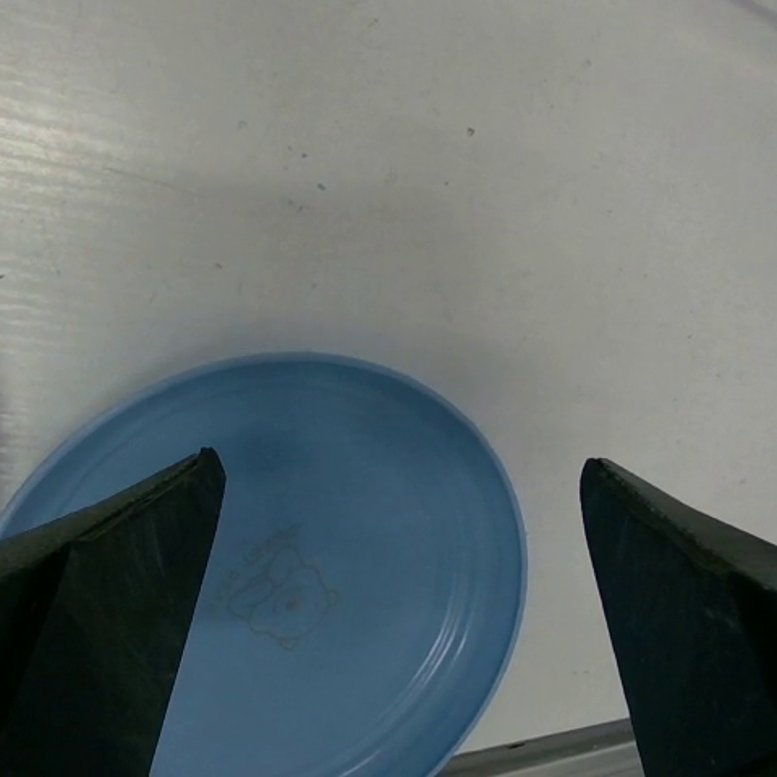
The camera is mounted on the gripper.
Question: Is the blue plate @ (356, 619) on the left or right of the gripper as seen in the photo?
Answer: Left

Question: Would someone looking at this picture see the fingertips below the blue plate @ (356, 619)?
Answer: No

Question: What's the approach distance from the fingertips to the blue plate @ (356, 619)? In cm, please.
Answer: 1.3 cm

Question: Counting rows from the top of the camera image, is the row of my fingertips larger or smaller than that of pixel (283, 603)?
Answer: Smaller

